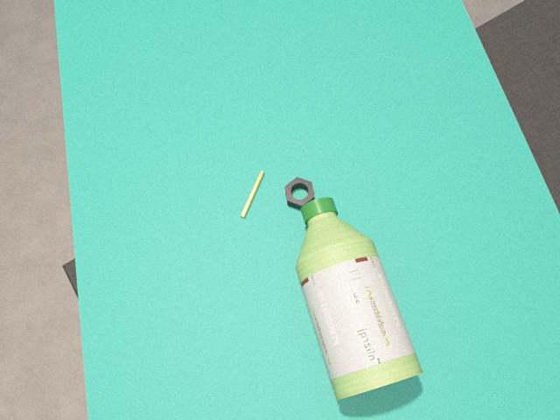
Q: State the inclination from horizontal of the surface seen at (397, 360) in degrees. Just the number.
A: 24
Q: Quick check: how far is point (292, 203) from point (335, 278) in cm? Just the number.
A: 10.6
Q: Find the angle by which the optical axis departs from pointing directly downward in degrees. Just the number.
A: 21
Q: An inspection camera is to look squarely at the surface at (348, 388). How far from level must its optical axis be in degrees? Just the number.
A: 42
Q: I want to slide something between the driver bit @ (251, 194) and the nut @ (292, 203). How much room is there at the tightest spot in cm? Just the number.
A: 2.5
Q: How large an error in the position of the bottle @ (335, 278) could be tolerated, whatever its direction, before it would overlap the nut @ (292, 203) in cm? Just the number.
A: 1.3
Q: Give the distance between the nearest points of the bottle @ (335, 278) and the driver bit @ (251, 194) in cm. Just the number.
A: 5.7
